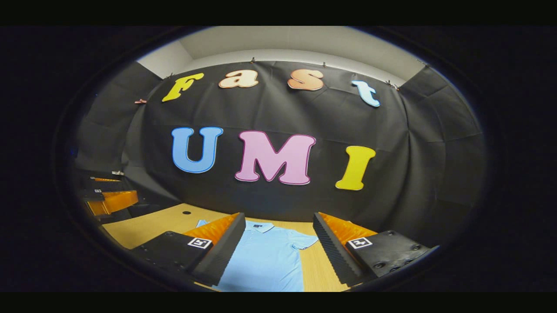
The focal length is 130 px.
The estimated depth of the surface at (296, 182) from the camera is 64.9 centimetres.
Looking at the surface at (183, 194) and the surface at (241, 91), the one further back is the surface at (183, 194).
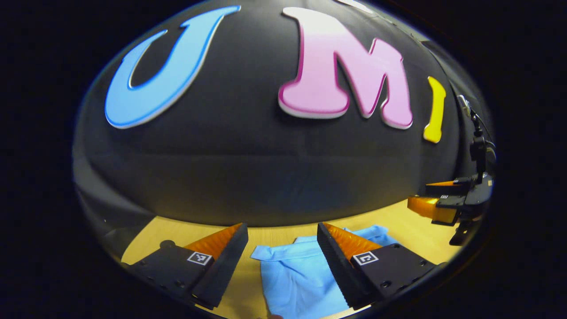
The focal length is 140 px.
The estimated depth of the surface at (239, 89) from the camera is 15.9 centimetres.
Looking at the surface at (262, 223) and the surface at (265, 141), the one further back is the surface at (262, 223).
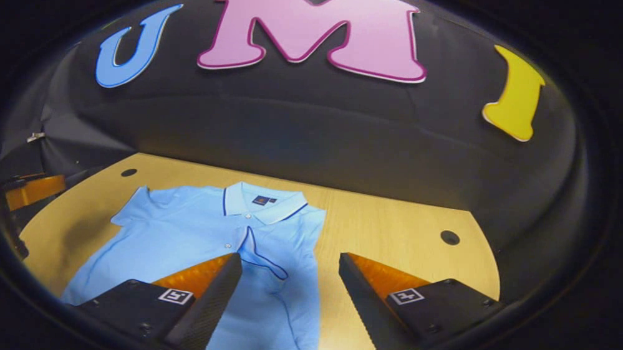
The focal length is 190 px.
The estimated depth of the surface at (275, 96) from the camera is 29.3 centimetres.
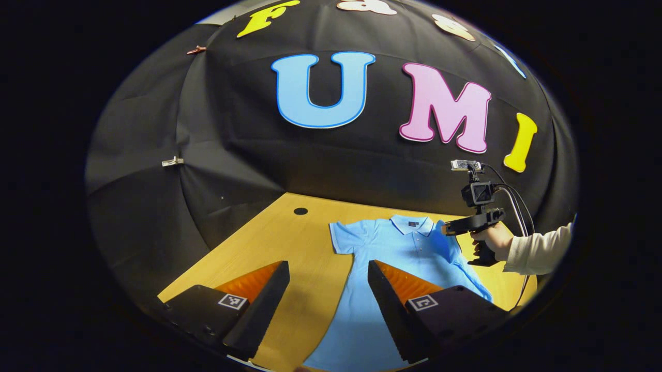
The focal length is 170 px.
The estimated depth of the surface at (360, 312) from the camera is 22.1 centimetres.
